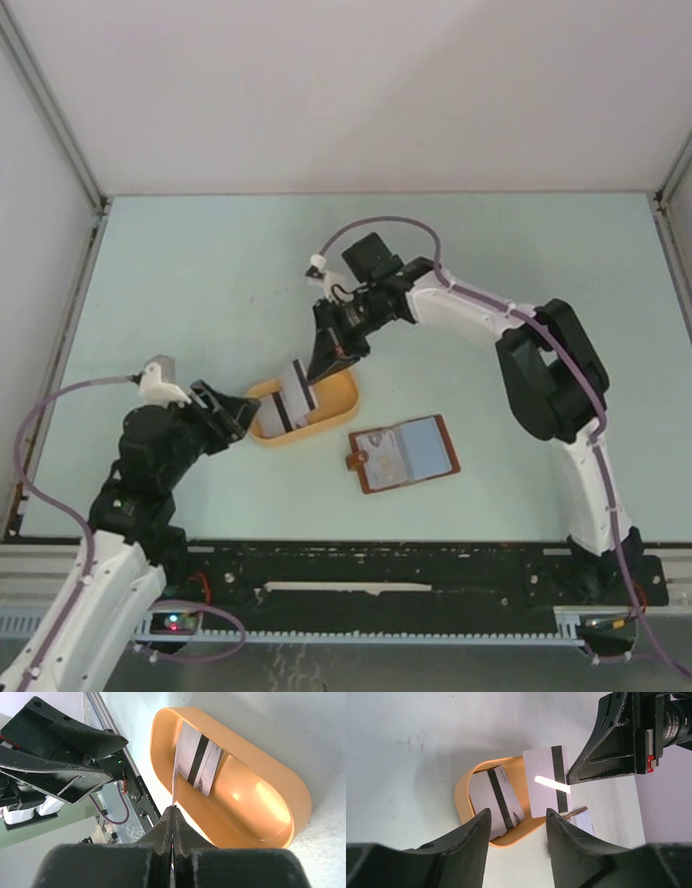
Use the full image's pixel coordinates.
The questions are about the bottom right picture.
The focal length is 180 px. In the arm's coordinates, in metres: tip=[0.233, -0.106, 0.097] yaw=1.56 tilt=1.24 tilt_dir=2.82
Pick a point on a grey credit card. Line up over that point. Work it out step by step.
Grey credit card: pixel (494, 800)
Going straight down, the gripper lands at: (469, 819)
Offset right in the image ≈ 0.030 m
Offset up in the image ≈ 0.025 m
Image right, in the arm's axes = (cos(yaw), sin(yaw)) = (cos(1.56), sin(1.56)) = (0.011, 1.000)
Image up, in the arm's axes = (-sin(yaw), cos(yaw)) = (-1.000, 0.011)
Move = offset right * image right + offset up * image up = 0.030 * (0.011, 1.000) + 0.025 * (-1.000, 0.011) = (-0.025, 0.030) m
New position = tip + move = (0.233, -0.106) + (-0.025, 0.030) = (0.208, -0.076) m
Distance to move = sqrt((-0.025)^2 + 0.030^2) = 0.039 m
Lined up to begin with (within 0.02 m)? 0.039 >= 0.02, so no
